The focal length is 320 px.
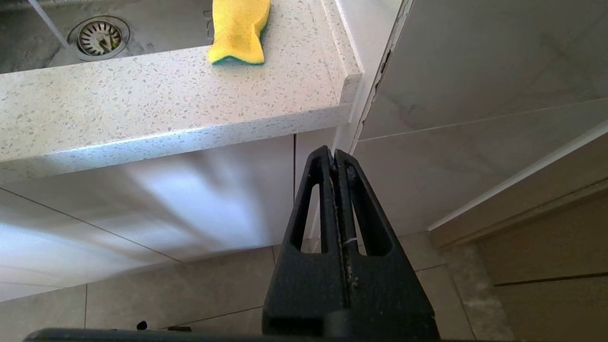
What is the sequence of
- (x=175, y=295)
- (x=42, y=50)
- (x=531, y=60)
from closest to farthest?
(x=531, y=60) → (x=42, y=50) → (x=175, y=295)

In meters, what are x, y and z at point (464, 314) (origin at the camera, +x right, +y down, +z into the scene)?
(0.563, 0.503, 1.102)

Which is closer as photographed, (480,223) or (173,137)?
(173,137)

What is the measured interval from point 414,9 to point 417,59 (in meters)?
0.050

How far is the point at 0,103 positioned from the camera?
0.290m

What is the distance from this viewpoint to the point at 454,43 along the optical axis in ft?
0.735

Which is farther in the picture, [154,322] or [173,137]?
[154,322]

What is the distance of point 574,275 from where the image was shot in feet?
2.558

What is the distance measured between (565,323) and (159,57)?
113.9cm

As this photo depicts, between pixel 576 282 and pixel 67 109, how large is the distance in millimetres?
1075

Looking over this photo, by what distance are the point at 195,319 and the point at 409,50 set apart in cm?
113.8

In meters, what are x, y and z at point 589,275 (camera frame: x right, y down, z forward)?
(0.672, 0.246, 0.740)

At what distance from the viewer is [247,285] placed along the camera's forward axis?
1125 mm

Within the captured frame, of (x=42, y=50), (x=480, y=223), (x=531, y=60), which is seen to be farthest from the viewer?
(x=480, y=223)

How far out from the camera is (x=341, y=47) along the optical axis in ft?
0.901

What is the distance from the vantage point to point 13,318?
1060mm

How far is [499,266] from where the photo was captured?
1057 mm

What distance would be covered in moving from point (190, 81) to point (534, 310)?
115.5 cm

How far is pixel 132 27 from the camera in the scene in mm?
622

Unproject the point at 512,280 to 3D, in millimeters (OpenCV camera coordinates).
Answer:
(668, 351, 1010)

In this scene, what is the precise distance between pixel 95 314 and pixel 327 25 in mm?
1249

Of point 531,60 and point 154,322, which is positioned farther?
point 154,322

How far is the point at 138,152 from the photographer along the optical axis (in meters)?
0.297
